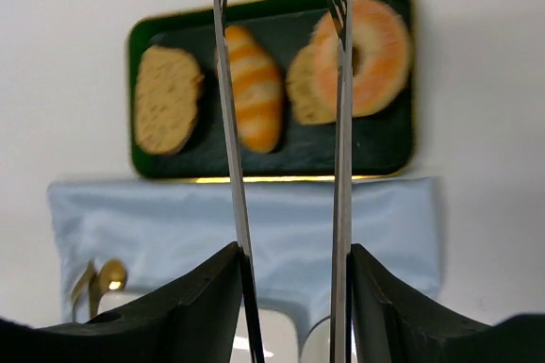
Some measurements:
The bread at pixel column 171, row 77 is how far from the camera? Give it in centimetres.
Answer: About 39.1 cm.
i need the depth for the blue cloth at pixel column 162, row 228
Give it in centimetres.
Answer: About 42.8 cm.
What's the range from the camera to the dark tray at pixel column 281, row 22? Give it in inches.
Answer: About 14.7 in.
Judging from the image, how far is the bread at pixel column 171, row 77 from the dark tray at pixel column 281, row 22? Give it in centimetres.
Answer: About 13.0 cm.
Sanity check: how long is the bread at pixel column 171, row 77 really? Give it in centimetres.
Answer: About 11.4 cm.
